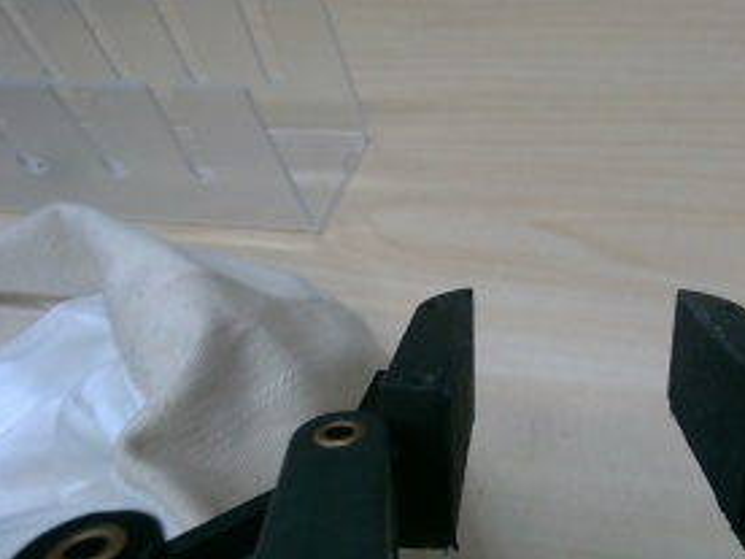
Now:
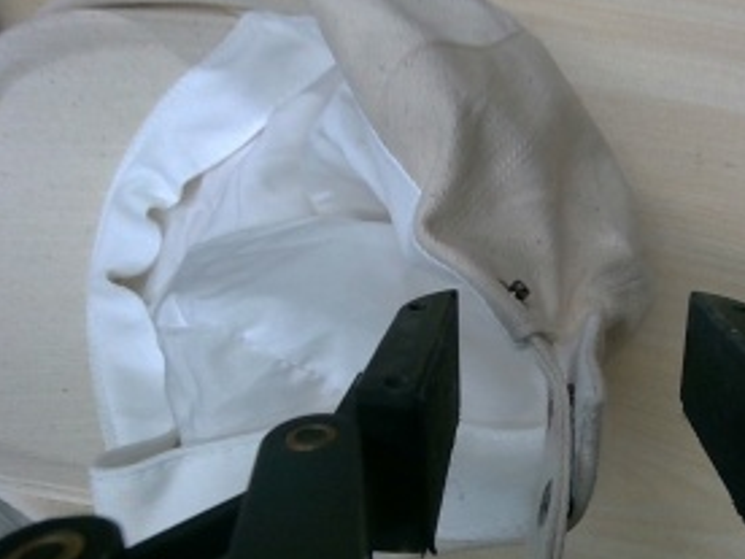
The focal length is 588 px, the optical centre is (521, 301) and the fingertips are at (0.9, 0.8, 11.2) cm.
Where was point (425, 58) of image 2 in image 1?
[190, 282]
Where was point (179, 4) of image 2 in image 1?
out of view
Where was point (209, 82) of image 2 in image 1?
out of view
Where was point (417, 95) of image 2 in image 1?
[170, 316]
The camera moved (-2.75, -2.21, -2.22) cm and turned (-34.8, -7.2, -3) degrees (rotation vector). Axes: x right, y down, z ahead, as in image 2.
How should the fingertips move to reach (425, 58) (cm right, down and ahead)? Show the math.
Same point in image 1: (190, 282)
Lens distortion: small
Corrected for the turn = (190, 282) rotated by (34.8, 7.2, 3) degrees = (228, -141)
Parallax in y = -141 − 58 = -199 px
Pixels from centre = -141 − 301 = -442 px
Depth = (focal length × move down − pixels from centre × move ahead) / parallax = (588 × (-2.21) − (-442) × (-2.22)) / (-199) = (-1299.48 − 981.24) / (-199) = -2280.72 / (-199) = 11.5 cm
Right of the camera = (x − centre x) × depth / focal length = (425 − 521) × 11.5 / 588 = -1.9 cm
Down from the camera = (y − centre y) × depth / focal length = (58 − 301) × 11.5 / 588 = -4.8 cm
From the fingertips = (right, down, depth) − fingertips = (-1.9, -4.8, 11.5) − (0.9, 0.8, 11.2) = (-2.8, -5.6, 0.3) cm
Between the fingers? no
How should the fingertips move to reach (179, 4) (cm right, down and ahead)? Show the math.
Same point in image 1: out of view, so can't triangulate
Depth ≈ 20.5 cm
Right of the camera ≈ -12.1 cm
Down from the camera ≈ -10.5 cm
From the fingertips = (right, down, depth) − fingertips = (-12.1, -10.5, 20.5) − (0.9, 0.8, 11.2) = (-13.0, -11.3, 9.3) cm
Between the fingers? no
